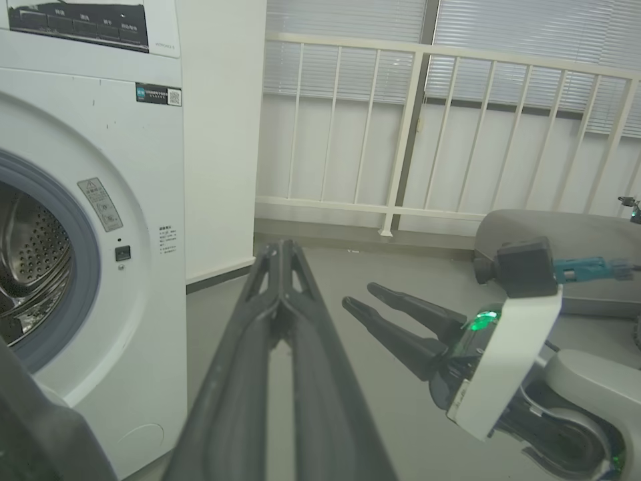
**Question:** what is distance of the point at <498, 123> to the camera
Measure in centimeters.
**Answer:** Around 183.3 cm.

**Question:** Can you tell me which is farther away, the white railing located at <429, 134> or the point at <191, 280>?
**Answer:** It's the white railing located at <429, 134>.

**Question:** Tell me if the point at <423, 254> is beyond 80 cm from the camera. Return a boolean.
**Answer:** true

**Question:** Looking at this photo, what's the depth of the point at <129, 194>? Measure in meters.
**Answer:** I'd say 0.446 m.

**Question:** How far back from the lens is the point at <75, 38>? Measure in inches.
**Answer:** That's 13.5 in.

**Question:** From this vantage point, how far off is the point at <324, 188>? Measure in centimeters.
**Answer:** It's roughly 205.3 cm from the lens.

